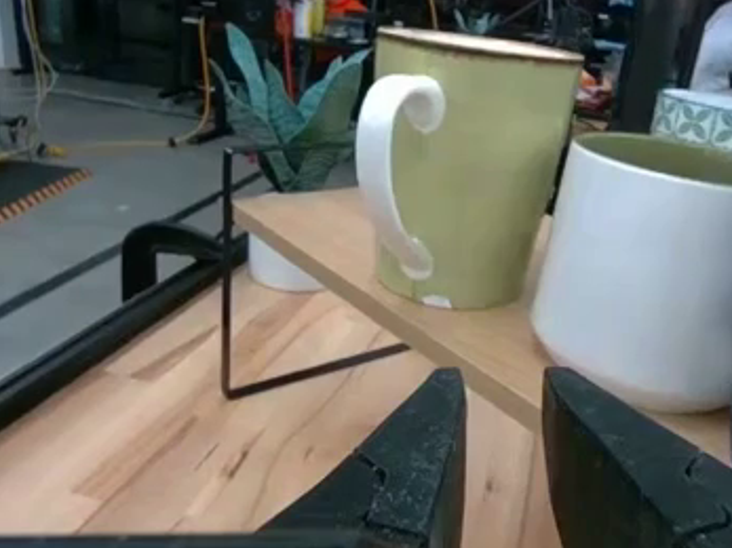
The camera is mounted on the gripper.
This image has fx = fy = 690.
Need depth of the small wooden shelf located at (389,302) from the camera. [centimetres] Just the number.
33.0
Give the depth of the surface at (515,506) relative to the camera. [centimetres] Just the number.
42.4
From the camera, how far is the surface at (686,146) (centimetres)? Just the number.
27.8
